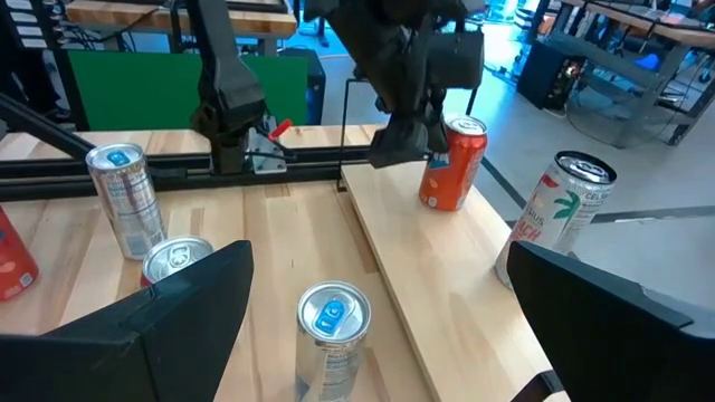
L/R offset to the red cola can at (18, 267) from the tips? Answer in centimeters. Should be 35.6 cm left.
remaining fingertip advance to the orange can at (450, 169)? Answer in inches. About 13.7 in, forward only.
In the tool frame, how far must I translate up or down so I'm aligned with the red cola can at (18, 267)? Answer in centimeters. Shift 14.1 cm down.
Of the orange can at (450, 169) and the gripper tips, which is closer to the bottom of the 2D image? The gripper tips are closer to the bottom edge than the orange can at (450, 169).
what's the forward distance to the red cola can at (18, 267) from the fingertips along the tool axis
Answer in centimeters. 22.4 cm ahead.
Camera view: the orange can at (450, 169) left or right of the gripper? Right!
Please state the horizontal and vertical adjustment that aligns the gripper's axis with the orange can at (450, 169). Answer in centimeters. Shift 11.0 cm right and 7.2 cm down.
